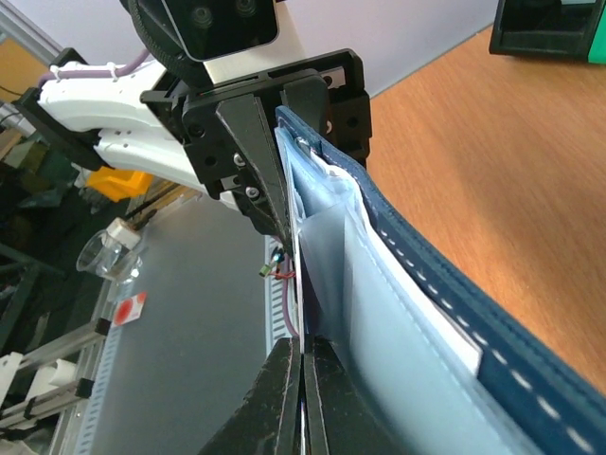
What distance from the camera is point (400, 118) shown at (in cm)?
55.6

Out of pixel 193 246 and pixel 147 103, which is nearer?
pixel 147 103

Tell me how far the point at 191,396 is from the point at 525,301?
412 mm

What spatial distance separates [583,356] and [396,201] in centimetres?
25.1

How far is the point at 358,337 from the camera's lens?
3.64 inches

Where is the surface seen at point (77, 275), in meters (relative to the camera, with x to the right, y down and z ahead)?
(-1.923, 0.436, 3.182)

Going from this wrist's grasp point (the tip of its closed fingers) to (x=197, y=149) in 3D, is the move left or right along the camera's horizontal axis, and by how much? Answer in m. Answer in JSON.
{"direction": "left", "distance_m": 0.055}

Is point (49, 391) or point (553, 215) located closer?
point (553, 215)

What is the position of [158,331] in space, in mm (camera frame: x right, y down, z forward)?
(-235, 176, 614)

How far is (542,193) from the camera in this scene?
14.51 inches

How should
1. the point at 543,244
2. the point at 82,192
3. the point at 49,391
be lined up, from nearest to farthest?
the point at 543,244, the point at 49,391, the point at 82,192

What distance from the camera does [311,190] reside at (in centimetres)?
10.6

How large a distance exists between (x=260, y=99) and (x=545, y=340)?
29.5cm

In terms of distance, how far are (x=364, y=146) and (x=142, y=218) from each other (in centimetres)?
78.1

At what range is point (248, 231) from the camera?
0.616 metres

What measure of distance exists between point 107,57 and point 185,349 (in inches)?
19.63

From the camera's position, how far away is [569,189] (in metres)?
0.355

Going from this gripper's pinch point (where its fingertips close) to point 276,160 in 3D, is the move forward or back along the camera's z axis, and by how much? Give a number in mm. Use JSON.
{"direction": "forward", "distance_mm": 58}

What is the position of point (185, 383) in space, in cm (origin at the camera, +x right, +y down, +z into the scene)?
(-15.9, 21.9, 51.1)

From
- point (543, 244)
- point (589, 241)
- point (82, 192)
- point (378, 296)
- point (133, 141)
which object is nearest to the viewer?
point (378, 296)

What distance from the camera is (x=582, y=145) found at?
1.216ft

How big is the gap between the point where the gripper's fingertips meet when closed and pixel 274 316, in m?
0.399

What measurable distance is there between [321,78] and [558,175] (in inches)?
12.34

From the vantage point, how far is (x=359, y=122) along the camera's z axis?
210mm

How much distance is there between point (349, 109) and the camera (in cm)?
20.5

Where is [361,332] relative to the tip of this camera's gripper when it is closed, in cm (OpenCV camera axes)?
(1.4, -0.8, -0.5)

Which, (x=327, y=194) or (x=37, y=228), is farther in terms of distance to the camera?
(x=37, y=228)
